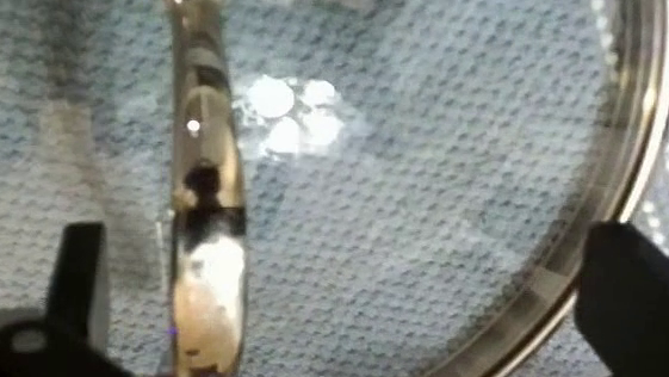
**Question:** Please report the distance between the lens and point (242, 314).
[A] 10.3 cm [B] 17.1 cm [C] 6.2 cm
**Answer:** [B] 17.1 cm

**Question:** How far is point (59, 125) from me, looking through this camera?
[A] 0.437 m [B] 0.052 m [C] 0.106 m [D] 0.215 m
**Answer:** [D] 0.215 m

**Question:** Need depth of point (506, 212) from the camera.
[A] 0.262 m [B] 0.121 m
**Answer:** [A] 0.262 m

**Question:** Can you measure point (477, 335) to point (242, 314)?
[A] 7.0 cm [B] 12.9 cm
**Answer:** [B] 12.9 cm

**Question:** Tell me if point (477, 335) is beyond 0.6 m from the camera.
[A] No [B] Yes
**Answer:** [A] No

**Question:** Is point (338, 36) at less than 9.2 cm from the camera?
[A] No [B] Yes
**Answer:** [A] No

